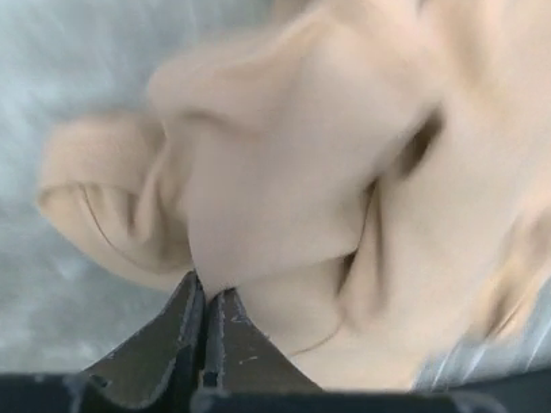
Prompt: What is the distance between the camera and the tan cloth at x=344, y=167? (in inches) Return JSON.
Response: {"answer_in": 7.6}

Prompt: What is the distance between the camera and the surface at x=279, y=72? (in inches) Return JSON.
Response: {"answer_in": 7.5}

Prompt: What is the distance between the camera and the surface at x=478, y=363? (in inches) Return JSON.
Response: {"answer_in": 13.2}

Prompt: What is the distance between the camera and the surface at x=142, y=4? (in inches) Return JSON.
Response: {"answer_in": 8.1}

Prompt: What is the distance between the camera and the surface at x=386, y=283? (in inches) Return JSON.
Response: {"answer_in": 8.4}

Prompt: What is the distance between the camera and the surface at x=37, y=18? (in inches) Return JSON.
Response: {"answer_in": 7.6}

